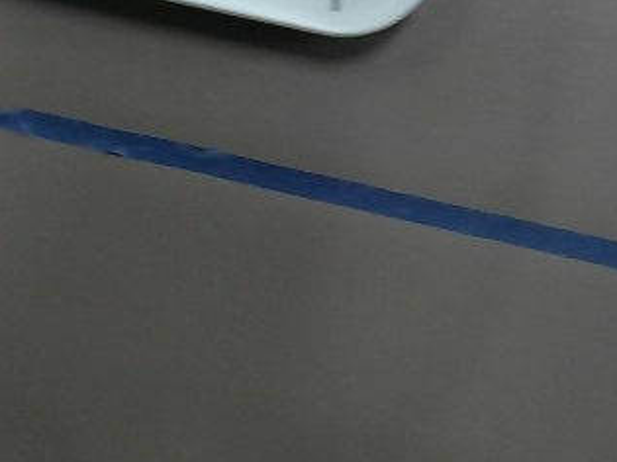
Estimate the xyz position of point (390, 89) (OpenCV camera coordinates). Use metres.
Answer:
(0.031, -0.053, 0.338)

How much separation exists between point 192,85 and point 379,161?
76 millimetres

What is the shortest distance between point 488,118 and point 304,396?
0.12 metres

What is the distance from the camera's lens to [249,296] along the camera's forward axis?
341mm

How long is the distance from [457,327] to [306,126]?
0.307 feet

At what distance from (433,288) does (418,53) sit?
8.8 cm

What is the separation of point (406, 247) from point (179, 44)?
0.12m

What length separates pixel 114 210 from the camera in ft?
1.13

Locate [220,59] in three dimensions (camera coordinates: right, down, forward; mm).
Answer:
(-34, -65, 342)

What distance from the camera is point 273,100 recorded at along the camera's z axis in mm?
340

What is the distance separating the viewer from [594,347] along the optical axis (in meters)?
0.33

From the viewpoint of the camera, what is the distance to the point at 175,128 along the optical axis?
34.3 centimetres

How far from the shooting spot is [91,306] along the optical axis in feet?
1.13

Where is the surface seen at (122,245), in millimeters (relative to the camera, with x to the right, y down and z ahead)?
(-70, 5, 344)

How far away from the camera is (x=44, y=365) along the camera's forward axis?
0.35 metres

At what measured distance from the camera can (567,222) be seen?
33.4cm

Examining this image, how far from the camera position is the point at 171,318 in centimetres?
34.3

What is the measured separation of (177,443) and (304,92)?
0.14 metres
